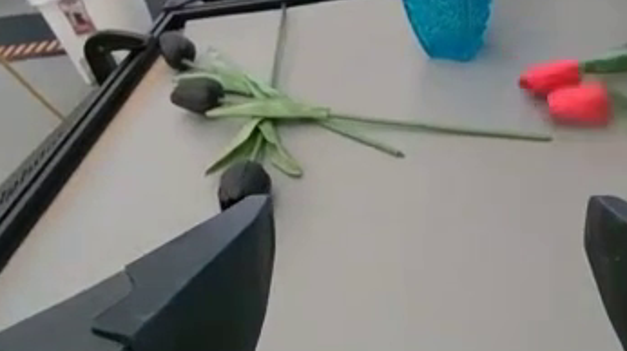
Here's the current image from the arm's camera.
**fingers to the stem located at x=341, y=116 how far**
389 mm

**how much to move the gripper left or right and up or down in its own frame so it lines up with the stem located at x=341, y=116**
44 mm left and 102 mm down

